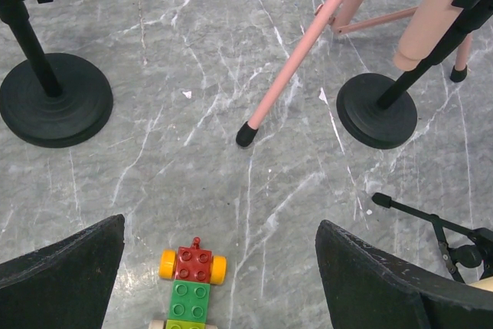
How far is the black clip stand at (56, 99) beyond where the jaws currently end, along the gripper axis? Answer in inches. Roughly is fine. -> 8 in
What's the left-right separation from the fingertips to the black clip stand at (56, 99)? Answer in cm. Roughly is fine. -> 18 cm left
